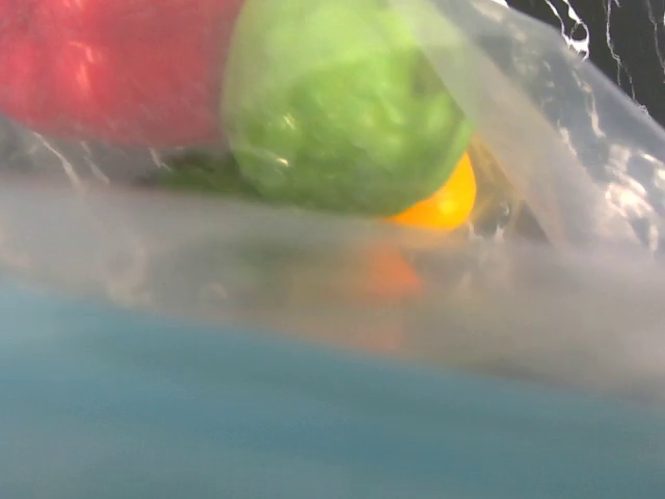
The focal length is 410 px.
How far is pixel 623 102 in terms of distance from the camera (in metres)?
0.300

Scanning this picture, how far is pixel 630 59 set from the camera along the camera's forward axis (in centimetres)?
30.1
